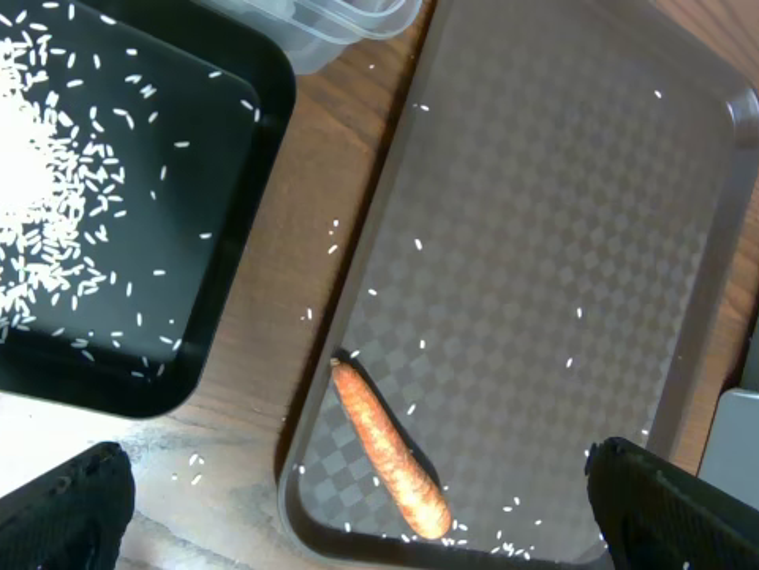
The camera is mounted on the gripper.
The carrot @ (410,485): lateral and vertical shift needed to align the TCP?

Right by 32 mm, down by 164 mm

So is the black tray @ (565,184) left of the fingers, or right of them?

Right

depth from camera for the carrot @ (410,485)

300 mm

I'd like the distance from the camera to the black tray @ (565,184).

352 mm

